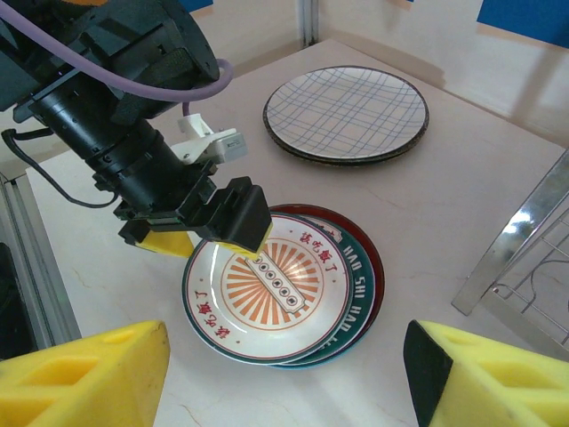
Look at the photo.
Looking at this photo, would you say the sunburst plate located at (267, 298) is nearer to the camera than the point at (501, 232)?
No
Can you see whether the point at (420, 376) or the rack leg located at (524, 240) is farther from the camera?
rack leg located at (524, 240)
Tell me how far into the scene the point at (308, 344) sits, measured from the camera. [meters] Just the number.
0.336
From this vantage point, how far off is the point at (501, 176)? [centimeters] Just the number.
50.6
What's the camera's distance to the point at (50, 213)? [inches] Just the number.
20.7
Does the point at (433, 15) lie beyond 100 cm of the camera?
No
